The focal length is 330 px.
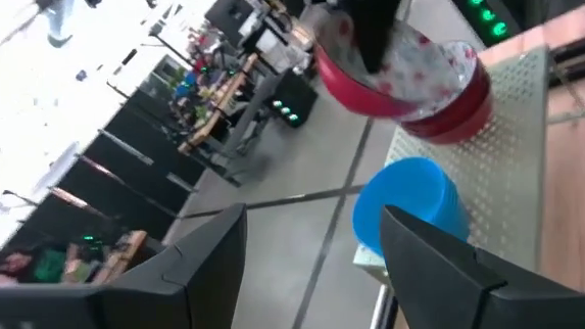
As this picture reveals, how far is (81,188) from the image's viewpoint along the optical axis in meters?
3.821

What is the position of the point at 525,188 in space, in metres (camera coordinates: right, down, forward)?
(0.245, 0.025, 0.346)

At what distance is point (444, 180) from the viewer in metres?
0.345

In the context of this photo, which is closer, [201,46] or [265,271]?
[265,271]

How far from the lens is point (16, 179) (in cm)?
346.4

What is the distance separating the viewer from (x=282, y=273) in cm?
230.0

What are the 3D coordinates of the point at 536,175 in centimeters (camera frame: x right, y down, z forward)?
(25.6, 1.1, 34.6)

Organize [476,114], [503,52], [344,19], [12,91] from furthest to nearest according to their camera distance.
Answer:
[12,91]
[503,52]
[476,114]
[344,19]

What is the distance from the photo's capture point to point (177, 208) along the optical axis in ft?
14.479

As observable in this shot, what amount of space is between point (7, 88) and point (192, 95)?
189.4cm

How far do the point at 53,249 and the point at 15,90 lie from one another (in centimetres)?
179.0

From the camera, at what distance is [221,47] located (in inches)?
156.42

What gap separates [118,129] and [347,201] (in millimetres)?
3280

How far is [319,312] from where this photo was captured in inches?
71.04

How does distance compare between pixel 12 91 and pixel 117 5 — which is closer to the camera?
pixel 12 91

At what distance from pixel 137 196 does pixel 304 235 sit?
270.5 cm

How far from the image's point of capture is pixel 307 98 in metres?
3.851

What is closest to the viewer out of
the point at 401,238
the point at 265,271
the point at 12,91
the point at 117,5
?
the point at 401,238

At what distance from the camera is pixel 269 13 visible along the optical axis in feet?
13.989

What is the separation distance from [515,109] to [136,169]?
4.392 metres

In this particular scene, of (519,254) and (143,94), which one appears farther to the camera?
(143,94)

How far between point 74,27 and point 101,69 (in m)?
0.523

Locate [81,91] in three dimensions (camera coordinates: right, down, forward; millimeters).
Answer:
(-2444, -844, 3763)
